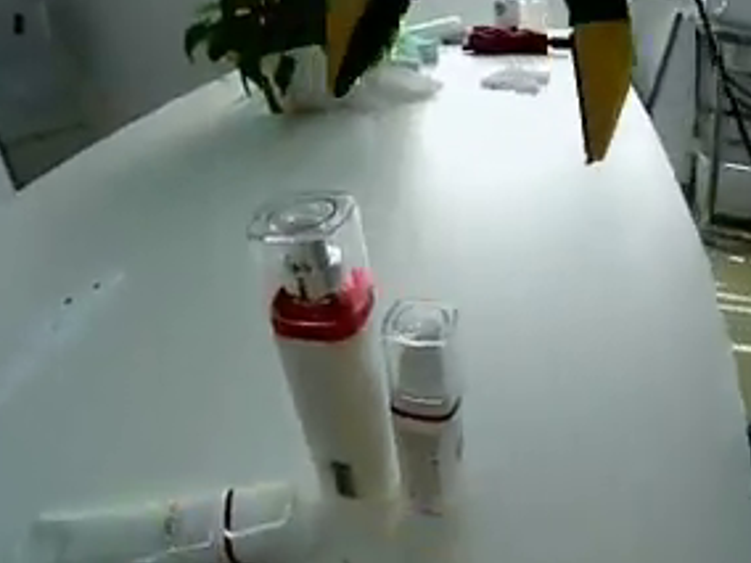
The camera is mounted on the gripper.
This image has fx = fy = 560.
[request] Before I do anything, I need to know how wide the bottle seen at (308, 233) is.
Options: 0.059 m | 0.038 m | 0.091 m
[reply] 0.038 m
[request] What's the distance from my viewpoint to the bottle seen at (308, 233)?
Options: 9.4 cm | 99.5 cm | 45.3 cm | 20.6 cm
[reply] 20.6 cm
